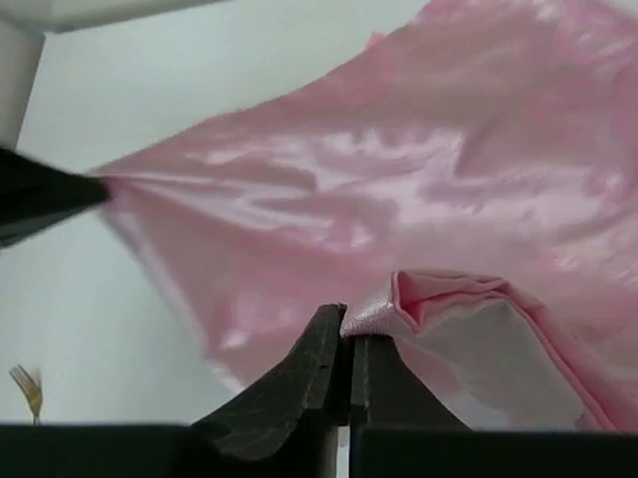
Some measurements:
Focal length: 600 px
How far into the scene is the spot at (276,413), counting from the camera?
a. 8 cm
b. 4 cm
a
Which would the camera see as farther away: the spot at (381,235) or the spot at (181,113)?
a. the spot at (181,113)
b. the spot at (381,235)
a
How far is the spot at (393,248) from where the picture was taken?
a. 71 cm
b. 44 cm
b
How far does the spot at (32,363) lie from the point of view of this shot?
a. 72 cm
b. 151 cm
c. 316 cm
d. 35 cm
a
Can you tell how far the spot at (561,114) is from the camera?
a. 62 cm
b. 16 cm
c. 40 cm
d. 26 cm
c
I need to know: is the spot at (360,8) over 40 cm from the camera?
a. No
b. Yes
b
